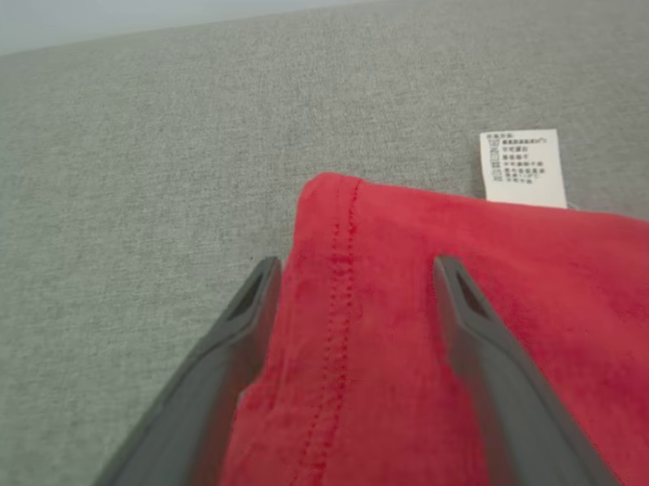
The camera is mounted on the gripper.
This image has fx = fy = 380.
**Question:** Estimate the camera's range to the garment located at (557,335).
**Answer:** approx. 0.092 m

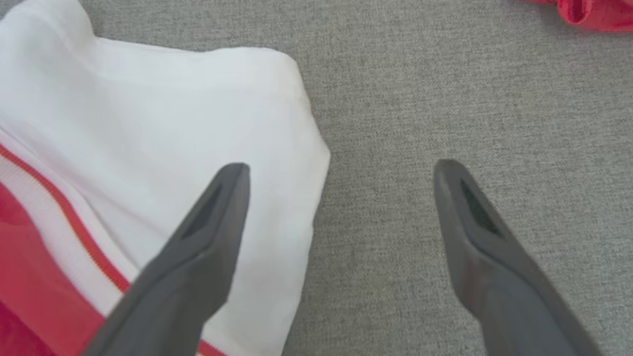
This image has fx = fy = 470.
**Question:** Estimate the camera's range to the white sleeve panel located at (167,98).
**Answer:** approx. 0.169 m

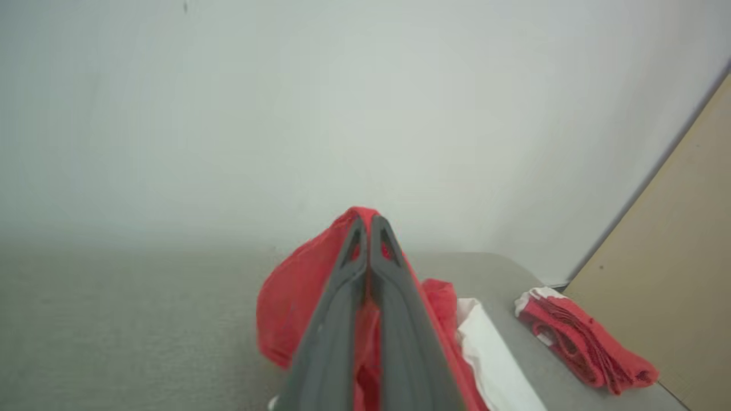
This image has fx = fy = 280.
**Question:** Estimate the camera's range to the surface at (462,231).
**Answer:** approx. 0.705 m

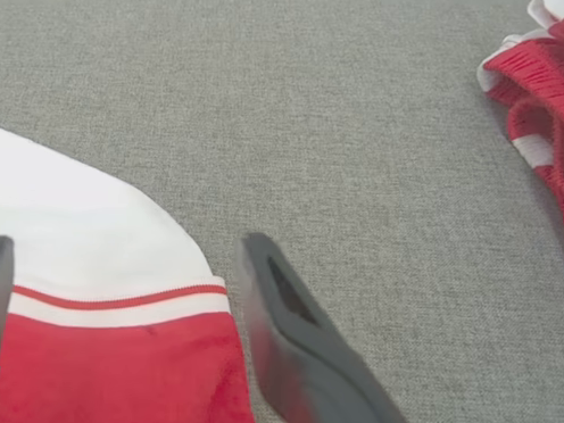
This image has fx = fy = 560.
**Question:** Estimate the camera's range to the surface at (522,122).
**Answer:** approx. 0.280 m

